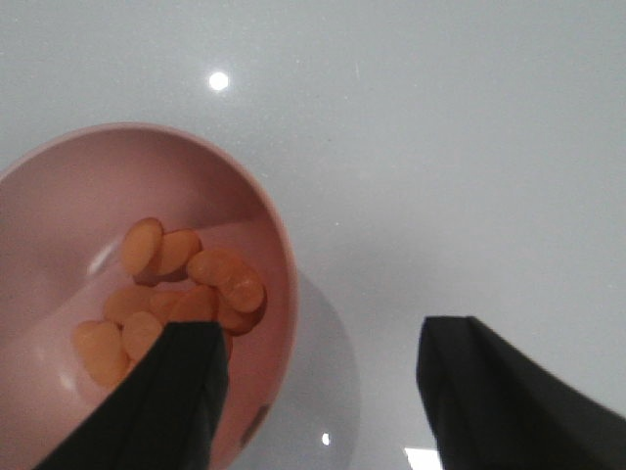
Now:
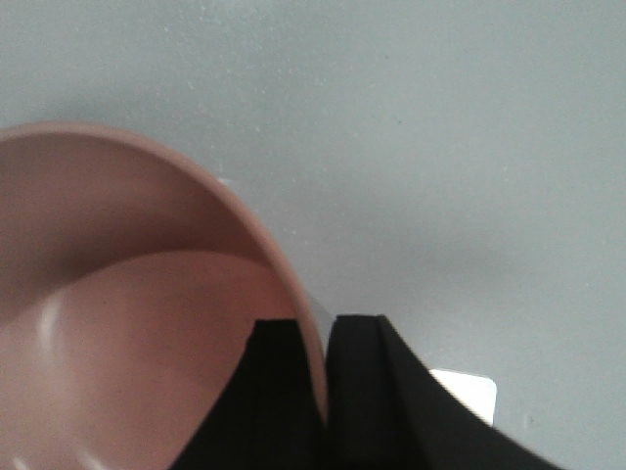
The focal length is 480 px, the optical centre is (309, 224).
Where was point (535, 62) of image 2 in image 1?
[415, 94]
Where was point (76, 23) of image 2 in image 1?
[91, 88]
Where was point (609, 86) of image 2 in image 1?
[468, 106]
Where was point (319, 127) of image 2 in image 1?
[267, 147]
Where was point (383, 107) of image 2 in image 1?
[312, 131]
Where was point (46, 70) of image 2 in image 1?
[68, 121]
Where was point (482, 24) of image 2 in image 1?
[376, 72]
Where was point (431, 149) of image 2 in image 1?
[349, 157]
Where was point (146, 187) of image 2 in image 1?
[142, 180]
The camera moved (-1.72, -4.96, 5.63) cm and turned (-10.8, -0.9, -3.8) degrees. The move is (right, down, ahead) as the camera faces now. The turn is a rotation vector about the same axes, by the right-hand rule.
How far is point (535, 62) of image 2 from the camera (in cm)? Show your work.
Match in image 1: (415, 94)
Lens distortion: small
With the camera's turn undone = (415, 94) rotated by (10.8, 0.9, 3.8) degrees = (443, -2)
Shift in x = 443 - 535 = -92 px
Pixels from centre = 443 - 309 = 134 px
Depth = (focal length * move right - pixels from centre * move ahead) / shift = (480 * (-1.72) - 134 * 5.63) / (-92) = (-825.6 - 754.42) / (-92) = -1580.02 / (-92) = 17.2 cm
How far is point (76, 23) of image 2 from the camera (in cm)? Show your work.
Match in image 1: (91, 88)
Lens distortion: small
With the camera's turn undone = (91, 88) rotated by (10.8, 0.9, 3.8) degrees = (97, -31)
Shift in y = -31 - 23 = -54 px
Pixels from centre = -31 - 224 = -255 px
Depth = (focal length * move down - pixels from centre * move ahead) / shift = (480 * (-4.96) - (-255) * 5.63) / (-54) = (-2380.8 - (-1435.65)) / (-54) = -945.15 / (-54) = 17.5 cm
